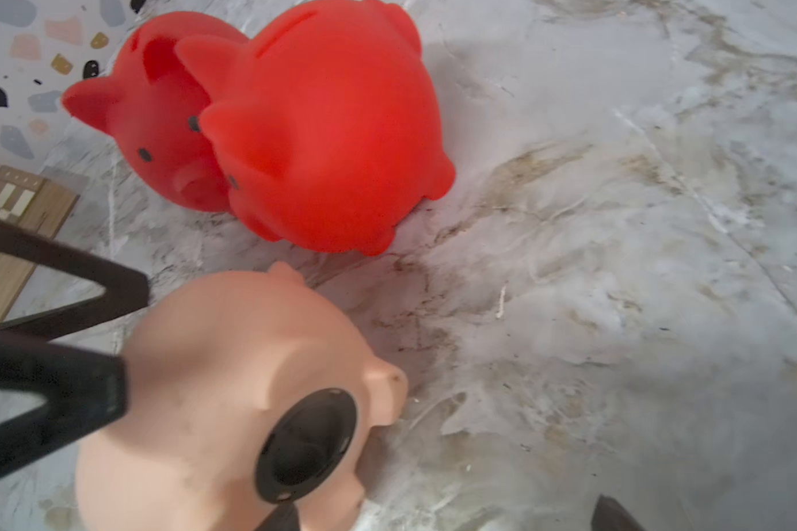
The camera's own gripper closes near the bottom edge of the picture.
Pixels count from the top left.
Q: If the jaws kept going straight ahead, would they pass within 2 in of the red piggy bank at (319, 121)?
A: No
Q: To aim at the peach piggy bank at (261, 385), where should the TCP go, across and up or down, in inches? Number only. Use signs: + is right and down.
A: -2.3, -0.5
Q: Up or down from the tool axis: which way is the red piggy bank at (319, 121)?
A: up
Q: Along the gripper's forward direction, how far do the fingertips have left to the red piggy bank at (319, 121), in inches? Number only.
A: 4.4
